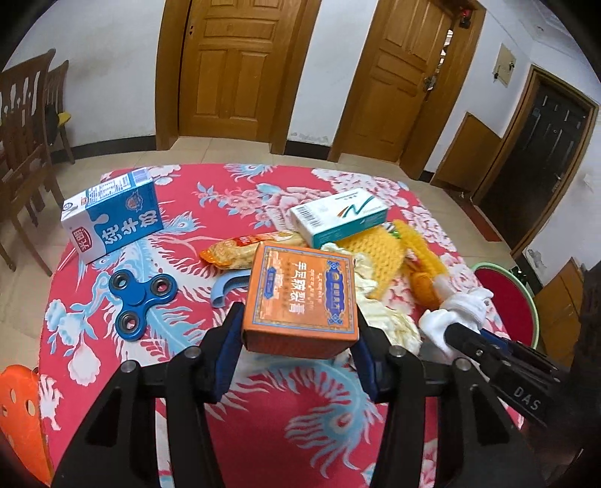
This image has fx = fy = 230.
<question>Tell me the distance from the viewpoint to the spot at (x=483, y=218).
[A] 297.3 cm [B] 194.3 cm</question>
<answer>[B]</answer>
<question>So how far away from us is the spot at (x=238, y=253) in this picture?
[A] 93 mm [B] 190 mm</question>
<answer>[B]</answer>
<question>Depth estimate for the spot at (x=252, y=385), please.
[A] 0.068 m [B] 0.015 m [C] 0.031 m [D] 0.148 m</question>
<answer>[D]</answer>
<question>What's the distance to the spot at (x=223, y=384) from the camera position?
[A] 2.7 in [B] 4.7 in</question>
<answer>[A]</answer>
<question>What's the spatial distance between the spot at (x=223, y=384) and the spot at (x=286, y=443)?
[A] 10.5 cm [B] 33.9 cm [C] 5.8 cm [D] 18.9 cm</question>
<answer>[A]</answer>
